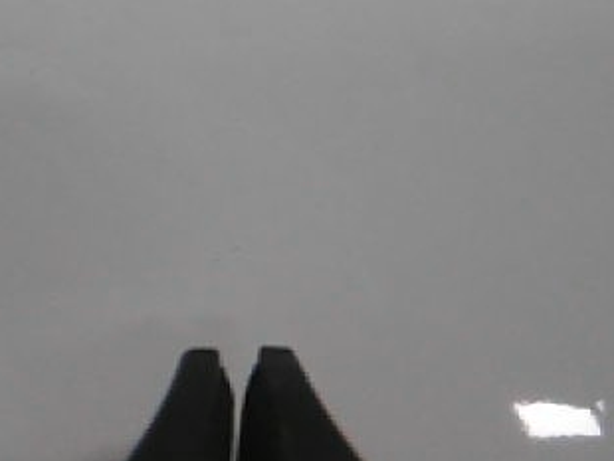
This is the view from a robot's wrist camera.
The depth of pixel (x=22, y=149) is 154 mm.
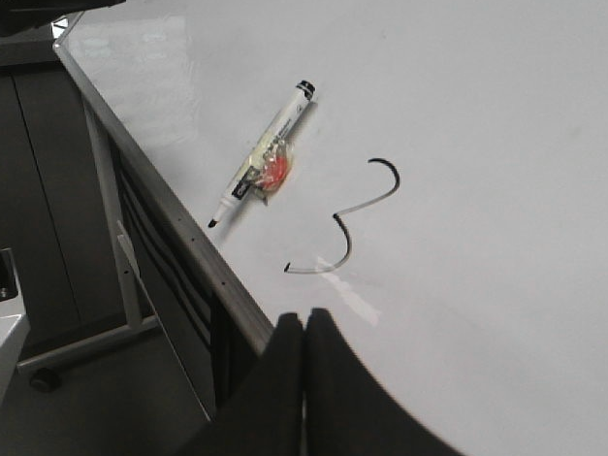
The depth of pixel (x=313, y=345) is 93 mm.
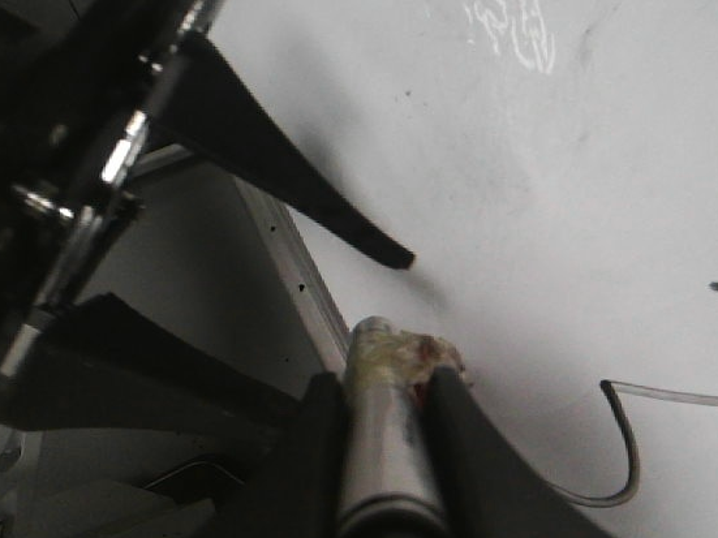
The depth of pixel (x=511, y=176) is 224 mm.
